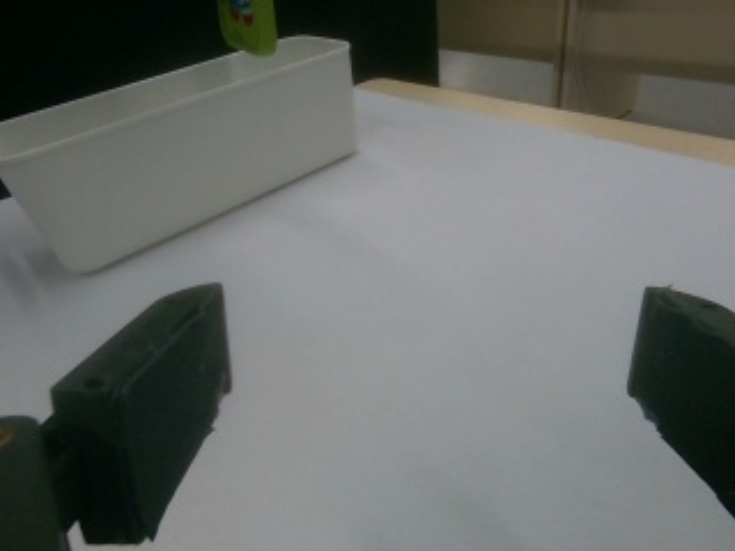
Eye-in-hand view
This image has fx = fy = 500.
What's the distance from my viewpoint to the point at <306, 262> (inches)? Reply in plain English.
From the viewpoint of this photo, the point at <306, 262> is 13.2in away.
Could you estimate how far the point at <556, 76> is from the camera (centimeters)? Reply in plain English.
The point at <556, 76> sits 174.2cm from the camera.
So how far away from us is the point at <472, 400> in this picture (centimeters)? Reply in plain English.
The point at <472, 400> appears at a camera distance of 22.9cm.
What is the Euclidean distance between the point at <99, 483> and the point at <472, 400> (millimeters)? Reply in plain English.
The vector from the point at <99, 483> to the point at <472, 400> has a length of 186mm.
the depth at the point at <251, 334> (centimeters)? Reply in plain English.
Relative to the camera, the point at <251, 334> sits at a depth of 28.8cm.
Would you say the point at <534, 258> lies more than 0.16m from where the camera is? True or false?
True.
